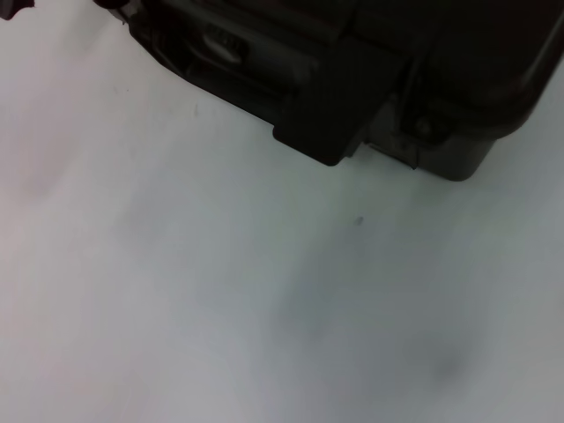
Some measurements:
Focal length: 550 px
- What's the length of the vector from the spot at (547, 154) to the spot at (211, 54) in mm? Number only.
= 179
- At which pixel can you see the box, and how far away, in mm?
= (441, 97), 192 millimeters
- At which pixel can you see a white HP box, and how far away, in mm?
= no white HP box in this image
